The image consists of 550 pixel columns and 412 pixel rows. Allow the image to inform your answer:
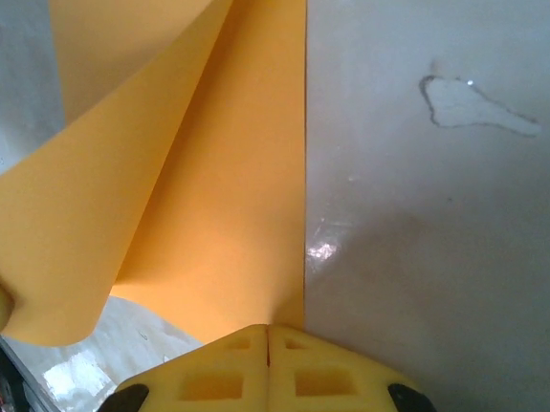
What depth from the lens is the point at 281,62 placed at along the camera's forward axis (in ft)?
0.237

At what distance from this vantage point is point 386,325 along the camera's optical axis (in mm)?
73

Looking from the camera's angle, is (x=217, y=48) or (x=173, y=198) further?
(x=173, y=198)

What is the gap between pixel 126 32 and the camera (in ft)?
0.334

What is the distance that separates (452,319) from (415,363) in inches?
0.50

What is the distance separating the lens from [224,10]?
7.6 centimetres

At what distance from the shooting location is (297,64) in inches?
2.77

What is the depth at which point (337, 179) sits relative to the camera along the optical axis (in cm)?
7.1

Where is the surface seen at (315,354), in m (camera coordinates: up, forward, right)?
(-0.030, 0.075, 0.008)

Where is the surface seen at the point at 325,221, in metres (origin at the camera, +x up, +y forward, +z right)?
(-0.003, 0.076, 0.010)

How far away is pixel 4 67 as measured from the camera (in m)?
0.166

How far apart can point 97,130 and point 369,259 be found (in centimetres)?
6.0

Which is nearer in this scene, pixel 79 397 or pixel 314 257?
pixel 314 257

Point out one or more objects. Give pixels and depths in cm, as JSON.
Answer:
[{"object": "small blotch", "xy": [474, 109], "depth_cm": 5.4}]

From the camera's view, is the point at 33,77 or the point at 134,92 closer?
the point at 134,92

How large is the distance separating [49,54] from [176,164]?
0.262 feet

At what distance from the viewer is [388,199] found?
0.216 feet

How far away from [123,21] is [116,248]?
0.204 feet
